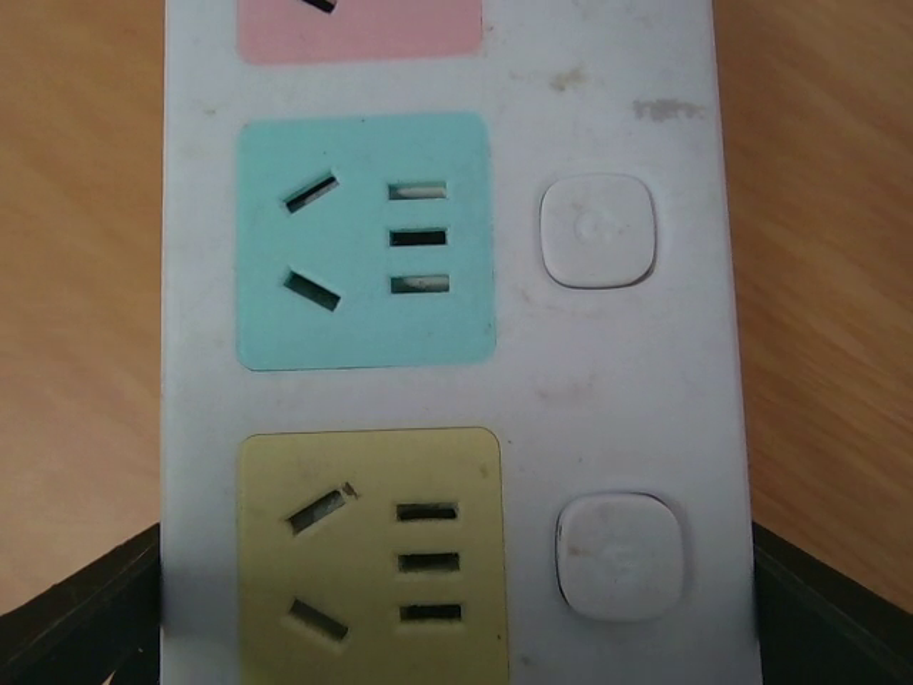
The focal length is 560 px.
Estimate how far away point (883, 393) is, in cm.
10.0
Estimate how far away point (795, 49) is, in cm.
10.6
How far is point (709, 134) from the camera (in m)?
0.074
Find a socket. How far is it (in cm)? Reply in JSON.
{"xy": [598, 371], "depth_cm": 7.1}
